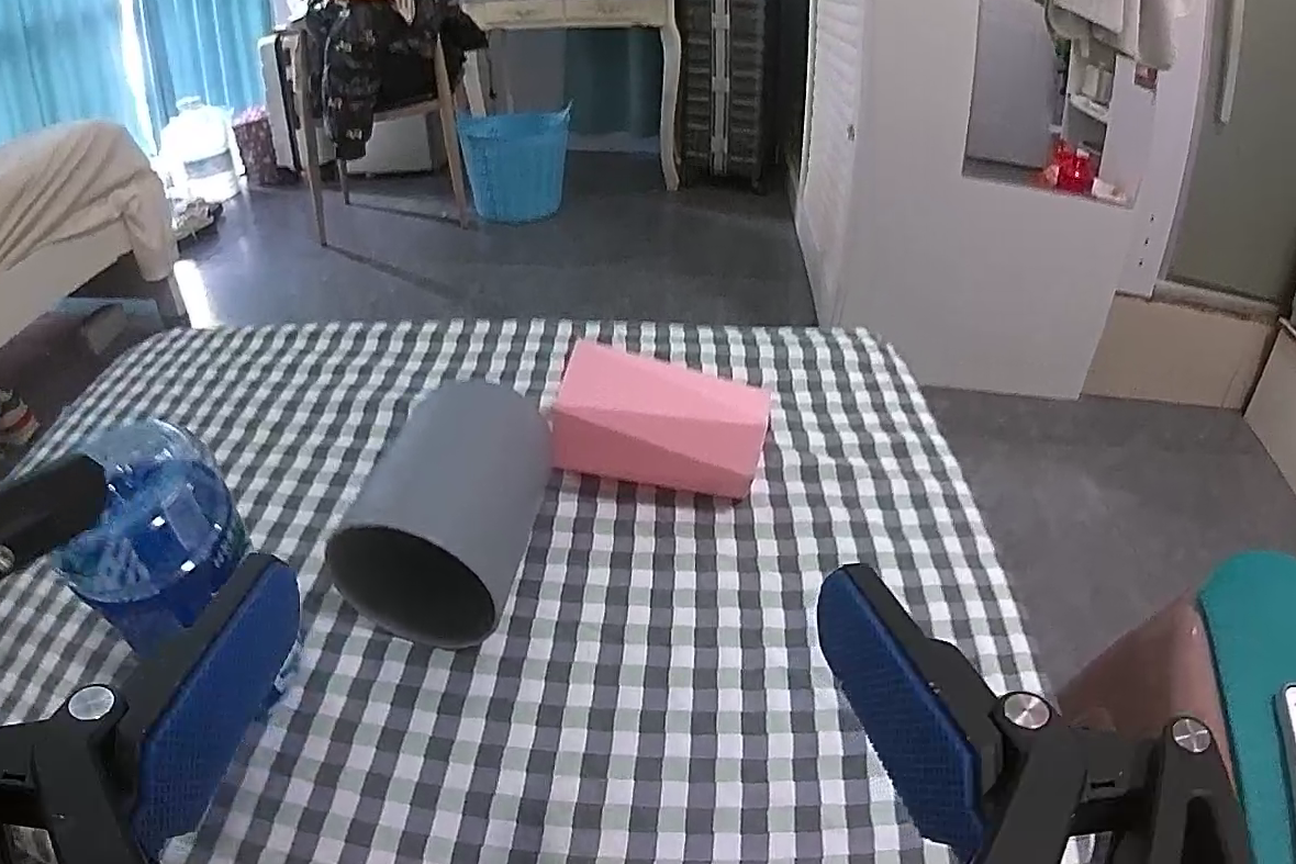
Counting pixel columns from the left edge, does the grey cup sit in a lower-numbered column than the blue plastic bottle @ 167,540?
no

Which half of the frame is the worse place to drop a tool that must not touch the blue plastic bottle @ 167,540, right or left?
left

